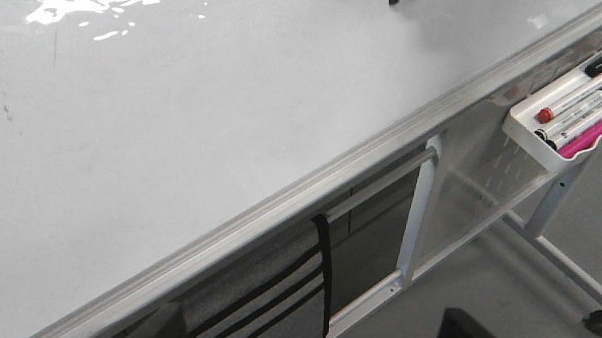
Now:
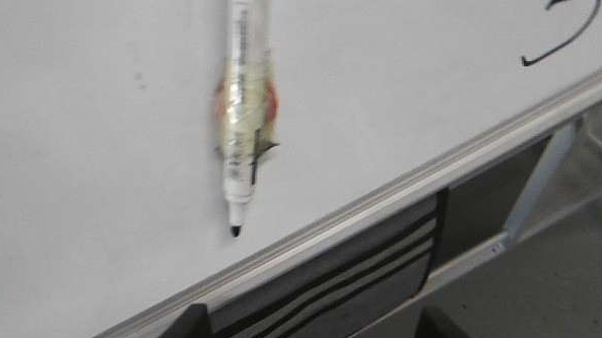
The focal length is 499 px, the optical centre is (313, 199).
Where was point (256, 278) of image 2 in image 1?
[128, 305]
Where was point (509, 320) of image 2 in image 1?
out of view
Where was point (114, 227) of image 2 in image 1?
out of view
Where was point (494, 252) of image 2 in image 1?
[392, 291]
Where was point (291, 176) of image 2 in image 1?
[157, 200]
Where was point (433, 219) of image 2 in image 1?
[319, 253]
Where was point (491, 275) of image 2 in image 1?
[404, 323]
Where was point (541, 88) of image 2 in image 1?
[381, 118]
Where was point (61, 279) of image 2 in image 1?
out of view
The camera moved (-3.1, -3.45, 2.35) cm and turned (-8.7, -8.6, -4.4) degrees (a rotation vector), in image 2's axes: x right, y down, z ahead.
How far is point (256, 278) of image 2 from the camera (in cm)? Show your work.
Same point in image 1: (128, 305)
Lens distortion: small
Without the rotation = (128, 305) rotated by (8.7, 8.6, 4.4) degrees = (208, 214)
Shift in y = 214 − 278 = -64 px
Pixels from centre = 214 − 199 = 15 px
Depth = (focal length × move down − pixels from centre × move ahead) / shift = (499 × (-3.45) − 15 × 2.35) / (-64) = (-1721.55 − 35.25) / (-64) = -1756.8 / (-64) = 27.4 cm
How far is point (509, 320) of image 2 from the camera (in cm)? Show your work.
Same point in image 1: out of view, so can't triangulate
Depth ≈ 105.9 cm
